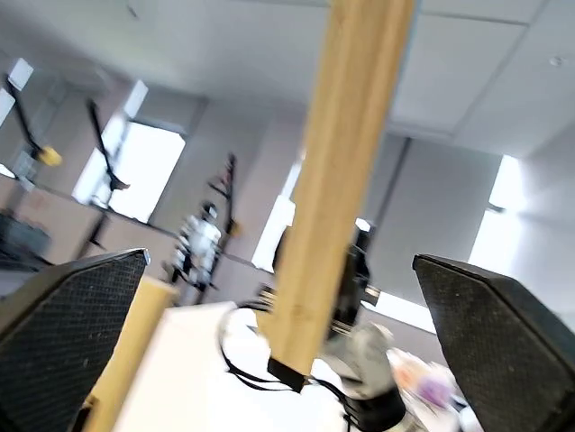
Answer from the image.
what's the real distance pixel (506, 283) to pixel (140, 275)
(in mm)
103 mm
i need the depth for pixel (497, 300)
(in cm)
6 cm
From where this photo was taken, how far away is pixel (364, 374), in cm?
29 cm
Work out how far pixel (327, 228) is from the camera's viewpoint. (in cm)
18 cm
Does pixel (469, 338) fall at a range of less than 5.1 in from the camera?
Yes
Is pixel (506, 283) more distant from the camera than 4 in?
No
